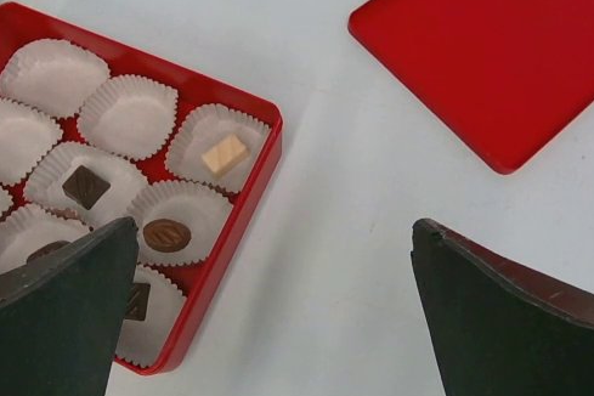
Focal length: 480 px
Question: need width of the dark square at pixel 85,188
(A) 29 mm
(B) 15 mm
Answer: A

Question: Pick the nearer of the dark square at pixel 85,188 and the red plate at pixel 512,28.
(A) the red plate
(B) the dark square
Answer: B

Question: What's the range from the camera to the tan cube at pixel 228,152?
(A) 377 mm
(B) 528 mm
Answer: A

